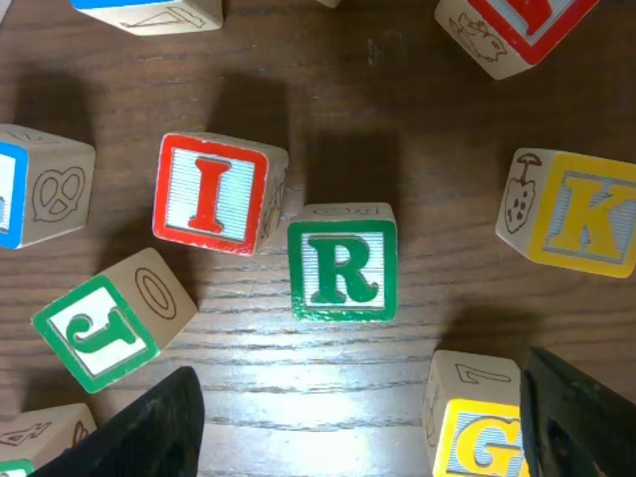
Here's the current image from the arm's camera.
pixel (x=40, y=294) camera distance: 16.8 cm.
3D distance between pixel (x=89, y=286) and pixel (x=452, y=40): 13.3 cm.
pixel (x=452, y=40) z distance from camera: 13.0 cm.
